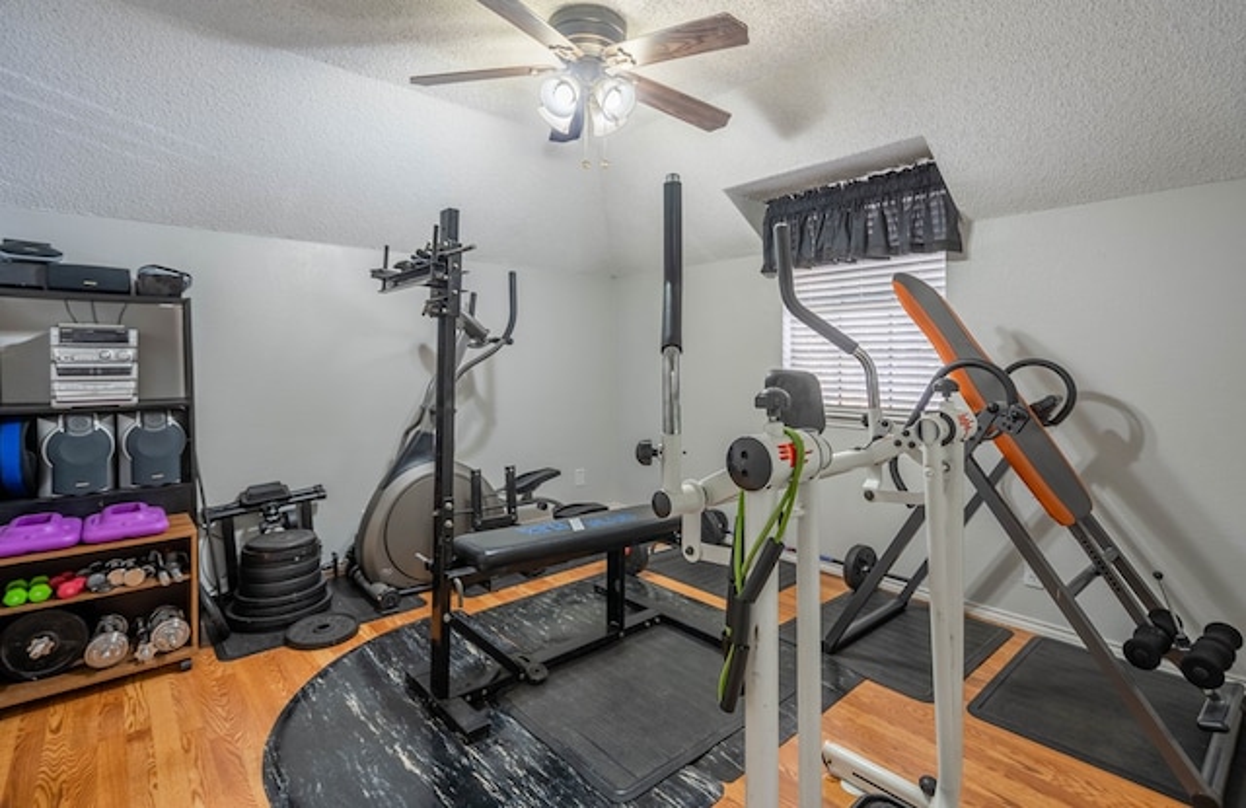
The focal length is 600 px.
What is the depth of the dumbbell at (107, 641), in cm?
232.0
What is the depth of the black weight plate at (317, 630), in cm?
272.3
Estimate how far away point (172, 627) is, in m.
2.428
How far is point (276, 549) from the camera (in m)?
2.818
